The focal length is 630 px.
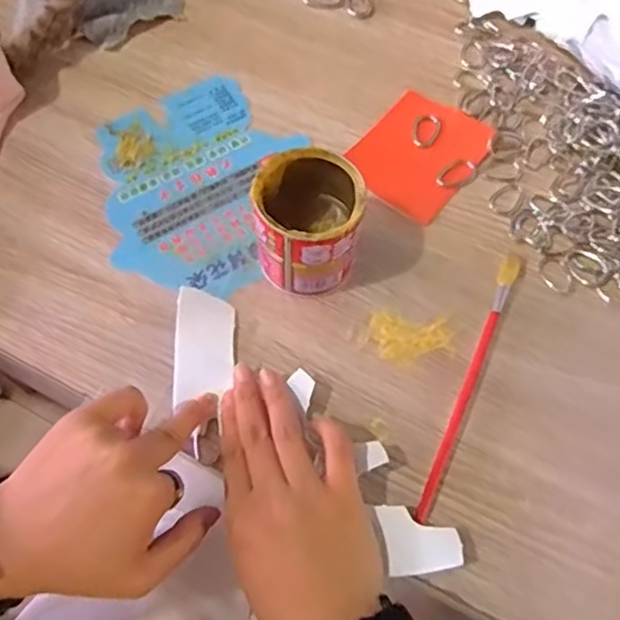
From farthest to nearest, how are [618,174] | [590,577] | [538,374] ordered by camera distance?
1. [618,174]
2. [538,374]
3. [590,577]

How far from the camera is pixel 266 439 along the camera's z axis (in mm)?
339

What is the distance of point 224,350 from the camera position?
38.5 cm

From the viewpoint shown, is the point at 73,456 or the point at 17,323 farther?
the point at 17,323

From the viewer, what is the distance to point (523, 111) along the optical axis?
0.47m

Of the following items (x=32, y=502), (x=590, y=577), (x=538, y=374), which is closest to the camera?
(x=32, y=502)

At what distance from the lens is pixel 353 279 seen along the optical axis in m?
0.41

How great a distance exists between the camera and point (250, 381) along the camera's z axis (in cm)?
36.3

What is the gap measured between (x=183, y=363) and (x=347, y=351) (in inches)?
3.97

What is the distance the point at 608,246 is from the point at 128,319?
0.32m

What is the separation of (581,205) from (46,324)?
14.29 inches

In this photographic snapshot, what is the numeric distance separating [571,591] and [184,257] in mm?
300

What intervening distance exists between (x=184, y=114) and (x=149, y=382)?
208 millimetres

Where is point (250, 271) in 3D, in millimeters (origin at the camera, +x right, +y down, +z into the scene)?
(-39, -26, 417)

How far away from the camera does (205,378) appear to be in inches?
14.89

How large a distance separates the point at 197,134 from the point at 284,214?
110mm

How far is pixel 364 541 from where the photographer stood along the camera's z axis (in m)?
0.32

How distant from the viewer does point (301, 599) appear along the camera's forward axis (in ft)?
0.99

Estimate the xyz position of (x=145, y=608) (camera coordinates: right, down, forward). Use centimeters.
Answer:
(-12.3, 22.4, 46.5)

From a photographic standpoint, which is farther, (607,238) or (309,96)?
(309,96)

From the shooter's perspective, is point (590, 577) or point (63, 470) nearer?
point (63, 470)

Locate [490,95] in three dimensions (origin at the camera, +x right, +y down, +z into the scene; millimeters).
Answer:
(136, -162, 481)

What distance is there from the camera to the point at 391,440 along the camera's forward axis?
367 millimetres
